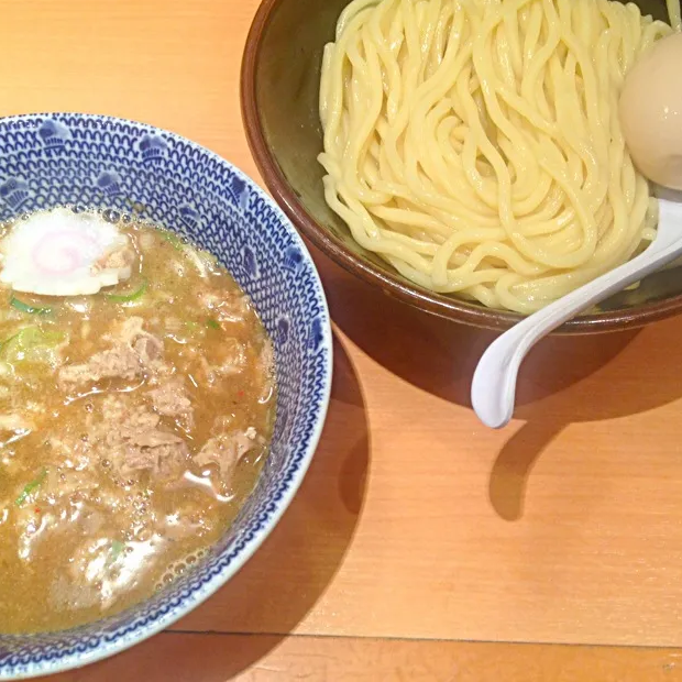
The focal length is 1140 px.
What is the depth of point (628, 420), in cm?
47.0
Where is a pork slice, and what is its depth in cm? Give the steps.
Pixel: (118, 358)
Edges: (59, 384), (160, 339)
Size in the image = sqrt((160 - 59)^2 + (384 - 339)^2) = 111 px
True size: about 4.2 cm
Depth = focal length * true size / size in the image = 1140 * 4.2 / 111 = 43.1 cm
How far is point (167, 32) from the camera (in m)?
0.58
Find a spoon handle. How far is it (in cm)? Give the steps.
Pixel: (528, 333)
Edges: (471, 402), (649, 248)
Size in the image = sqrt((649 - 471)^2 + (402 - 248)^2) = 235 px
True size: about 8.5 cm
Depth = focal length * true size / size in the image = 1140 * 8.5 / 235 = 41.2 cm
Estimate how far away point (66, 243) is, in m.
0.46
